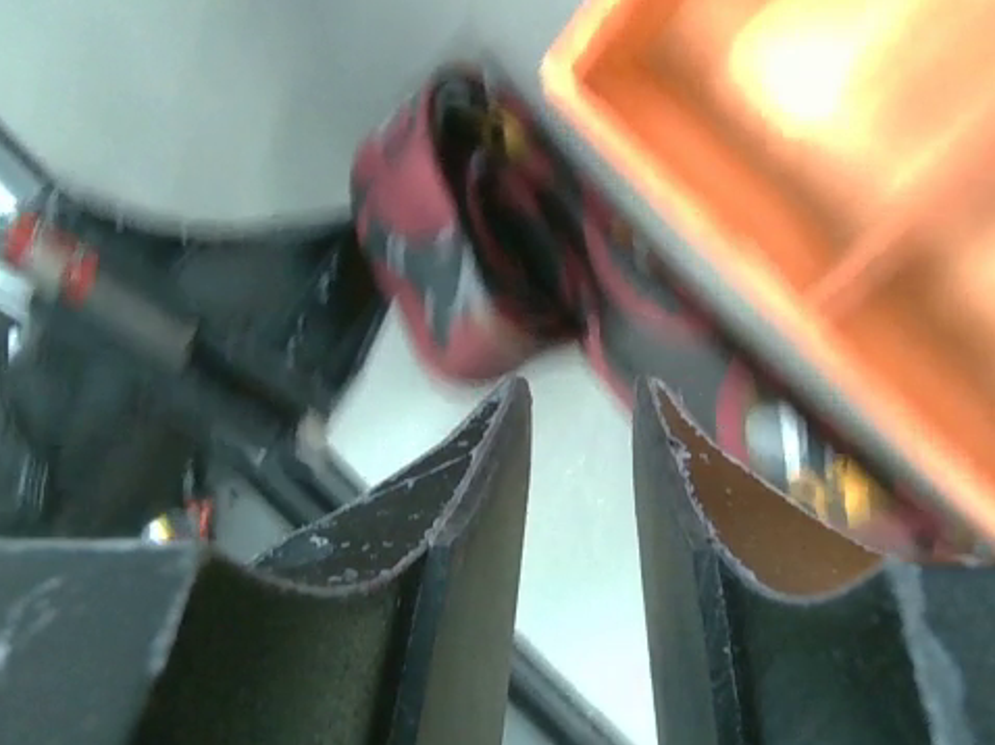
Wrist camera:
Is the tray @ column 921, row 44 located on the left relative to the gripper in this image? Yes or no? No
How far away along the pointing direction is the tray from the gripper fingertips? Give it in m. Approx. 0.098m
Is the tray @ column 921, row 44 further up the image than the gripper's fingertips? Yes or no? Yes
